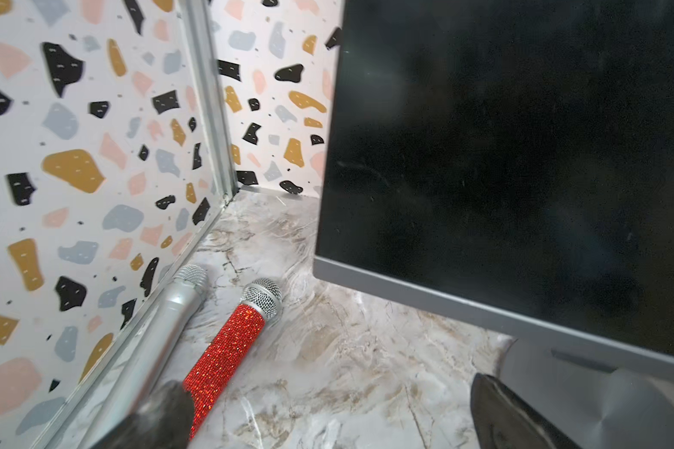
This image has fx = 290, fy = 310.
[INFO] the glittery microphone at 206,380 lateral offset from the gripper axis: left by 4.8 in
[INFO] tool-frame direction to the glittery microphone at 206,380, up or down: down
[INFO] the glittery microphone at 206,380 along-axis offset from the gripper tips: 5.0 in
